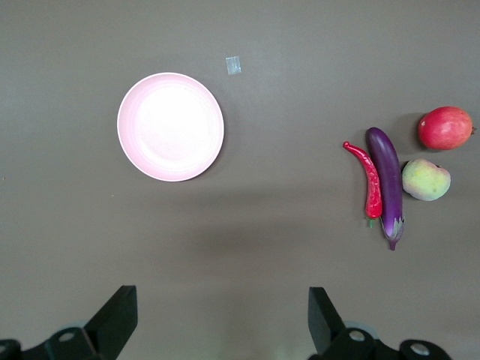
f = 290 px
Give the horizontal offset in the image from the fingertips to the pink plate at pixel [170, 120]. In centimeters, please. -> Left 12.6 centimeters
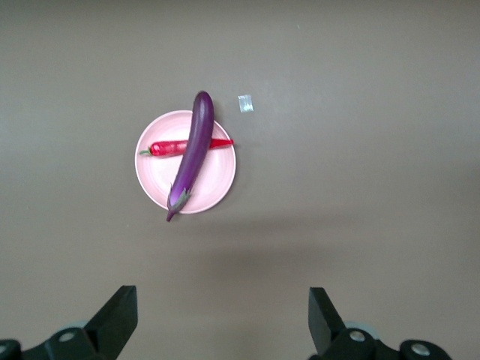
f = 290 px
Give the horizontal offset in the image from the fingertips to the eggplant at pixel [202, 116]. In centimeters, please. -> Left 5.9 centimeters
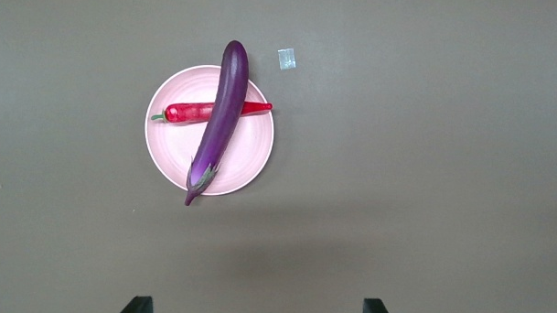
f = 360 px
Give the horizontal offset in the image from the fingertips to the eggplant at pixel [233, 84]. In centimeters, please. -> Left 5.7 centimeters
